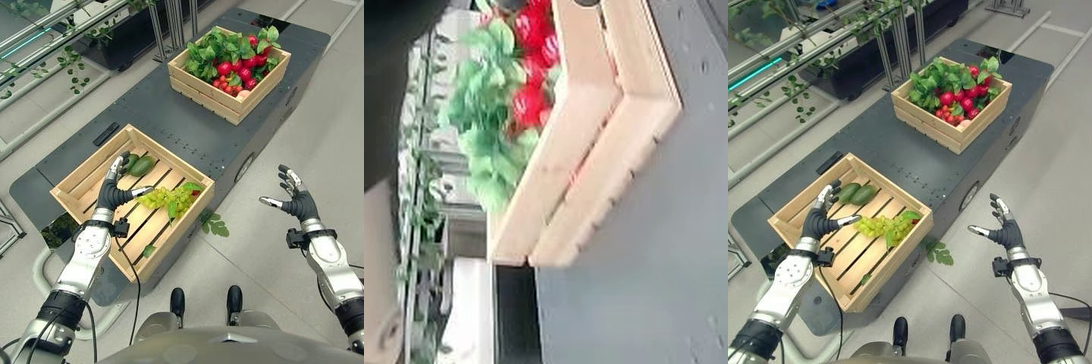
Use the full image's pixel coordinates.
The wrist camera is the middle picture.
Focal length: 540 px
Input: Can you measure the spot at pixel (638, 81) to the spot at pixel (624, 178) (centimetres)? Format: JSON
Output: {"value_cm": 16.2}
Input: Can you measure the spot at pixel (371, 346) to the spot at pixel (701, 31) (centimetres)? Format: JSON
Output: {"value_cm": 56.3}
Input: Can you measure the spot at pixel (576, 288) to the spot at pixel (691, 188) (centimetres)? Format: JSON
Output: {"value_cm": 39.6}
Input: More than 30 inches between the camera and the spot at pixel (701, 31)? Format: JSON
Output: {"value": false}
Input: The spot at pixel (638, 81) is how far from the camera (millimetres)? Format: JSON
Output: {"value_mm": 606}
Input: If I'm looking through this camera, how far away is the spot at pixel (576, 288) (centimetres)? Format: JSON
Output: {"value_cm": 91.5}
